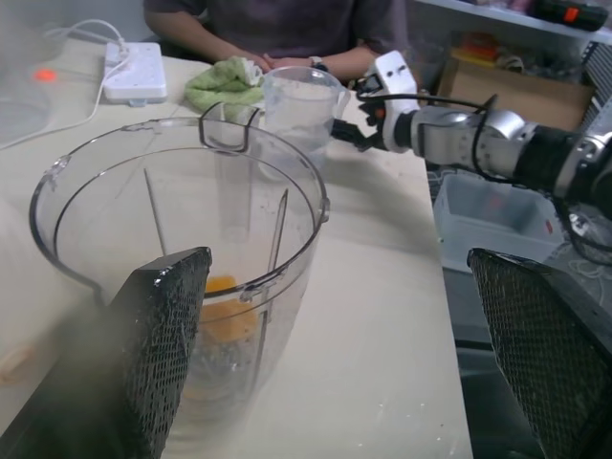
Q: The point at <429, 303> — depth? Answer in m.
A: around 0.365 meters
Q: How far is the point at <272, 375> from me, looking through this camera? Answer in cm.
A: around 29.3 centimeters
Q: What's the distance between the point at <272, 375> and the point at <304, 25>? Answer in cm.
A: around 80.3 centimeters
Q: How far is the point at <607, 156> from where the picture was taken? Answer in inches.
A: around 12.3 inches
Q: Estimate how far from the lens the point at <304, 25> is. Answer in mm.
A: around 849 millimeters
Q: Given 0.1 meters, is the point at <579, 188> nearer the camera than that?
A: no
